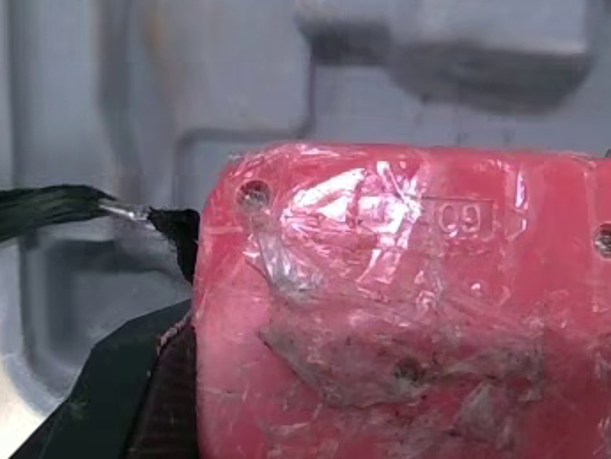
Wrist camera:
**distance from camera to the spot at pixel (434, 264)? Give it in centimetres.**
8.1 centimetres

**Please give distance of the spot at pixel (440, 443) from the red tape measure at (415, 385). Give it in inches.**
0.3 inches

